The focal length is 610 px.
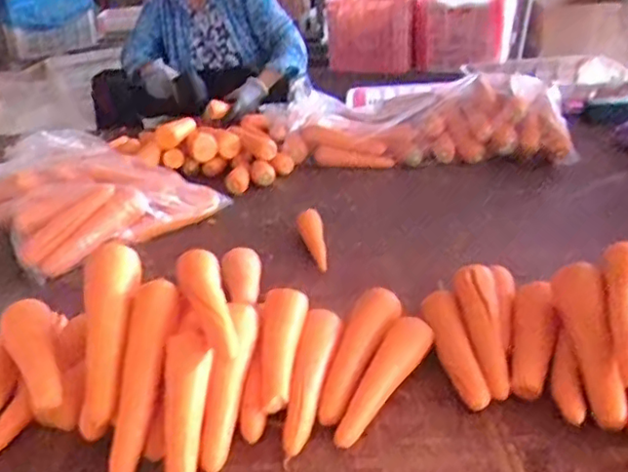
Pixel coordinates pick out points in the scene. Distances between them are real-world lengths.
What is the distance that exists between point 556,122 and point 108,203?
875 millimetres

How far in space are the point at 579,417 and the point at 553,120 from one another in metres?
0.771

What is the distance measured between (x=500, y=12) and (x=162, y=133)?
1.613 m

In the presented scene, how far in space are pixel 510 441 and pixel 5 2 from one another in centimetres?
264.7

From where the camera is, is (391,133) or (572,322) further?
(391,133)

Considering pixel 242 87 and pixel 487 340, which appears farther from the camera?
pixel 242 87

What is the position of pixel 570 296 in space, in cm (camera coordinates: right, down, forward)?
(29.5, 7.0, 70.1)

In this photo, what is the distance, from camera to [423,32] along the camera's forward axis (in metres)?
2.215

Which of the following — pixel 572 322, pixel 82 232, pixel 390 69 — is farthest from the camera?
pixel 390 69

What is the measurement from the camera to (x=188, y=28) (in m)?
1.745

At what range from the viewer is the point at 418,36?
223.6cm

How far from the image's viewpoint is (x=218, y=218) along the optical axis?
3.559 ft

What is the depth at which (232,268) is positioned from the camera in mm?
811

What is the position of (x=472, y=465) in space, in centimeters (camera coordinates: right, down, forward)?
(15.8, 22.8, 60.7)

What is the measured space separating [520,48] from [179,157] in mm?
1618

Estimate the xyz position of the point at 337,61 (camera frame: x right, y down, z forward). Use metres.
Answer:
(0.098, -0.711, 2.491)

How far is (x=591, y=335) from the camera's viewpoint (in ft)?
2.140

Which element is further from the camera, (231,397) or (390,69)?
(390,69)

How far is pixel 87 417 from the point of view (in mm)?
627

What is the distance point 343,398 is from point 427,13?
1853mm

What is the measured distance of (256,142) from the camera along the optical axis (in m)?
1.275

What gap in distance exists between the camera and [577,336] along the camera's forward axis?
2.190 feet

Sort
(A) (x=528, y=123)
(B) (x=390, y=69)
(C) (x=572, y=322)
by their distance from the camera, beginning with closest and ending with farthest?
(C) (x=572, y=322)
(A) (x=528, y=123)
(B) (x=390, y=69)
